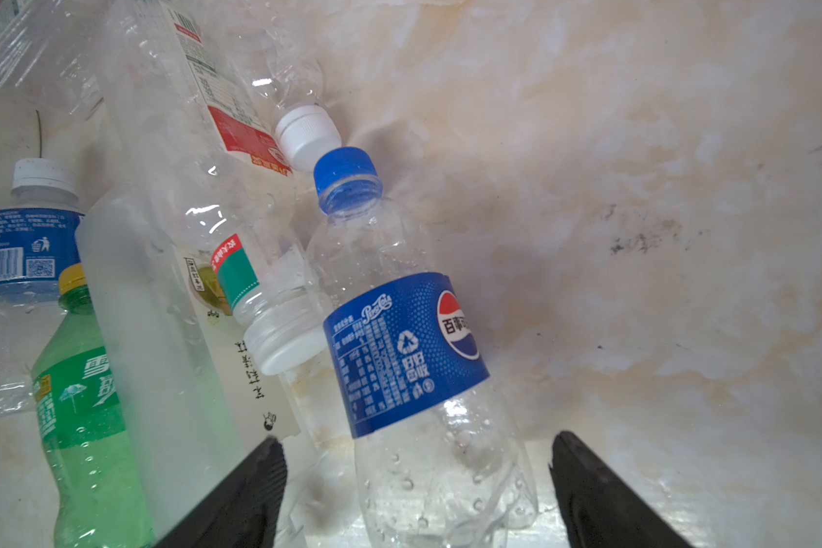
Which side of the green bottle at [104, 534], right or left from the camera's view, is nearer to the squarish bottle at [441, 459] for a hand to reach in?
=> right
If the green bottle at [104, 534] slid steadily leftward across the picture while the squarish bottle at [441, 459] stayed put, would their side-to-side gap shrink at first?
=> no
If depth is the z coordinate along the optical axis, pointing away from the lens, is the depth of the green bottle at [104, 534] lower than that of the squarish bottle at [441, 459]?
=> no
